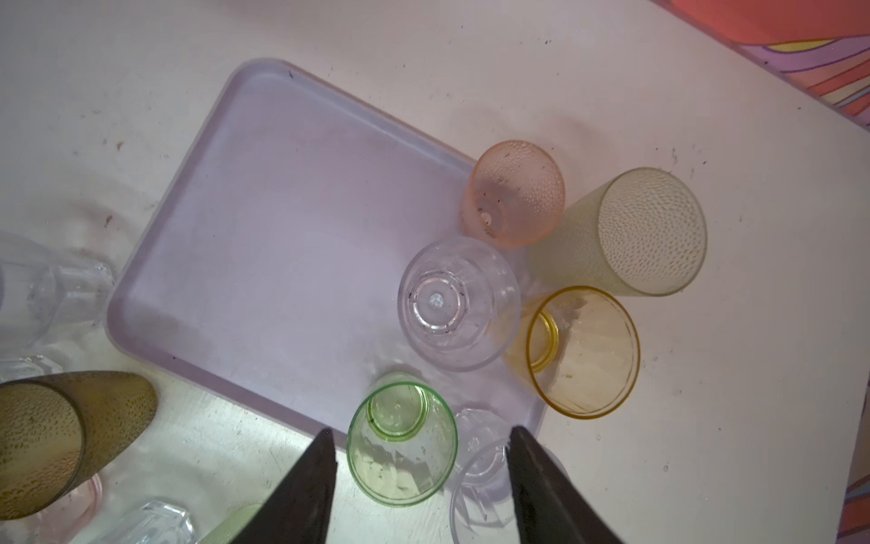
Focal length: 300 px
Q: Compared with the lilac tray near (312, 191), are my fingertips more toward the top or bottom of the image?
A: Bottom
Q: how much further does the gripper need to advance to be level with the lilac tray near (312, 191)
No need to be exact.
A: 23 cm
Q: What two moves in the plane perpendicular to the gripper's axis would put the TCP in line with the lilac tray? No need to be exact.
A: Left 9 cm; up 2 cm
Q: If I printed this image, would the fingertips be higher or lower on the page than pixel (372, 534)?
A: Higher
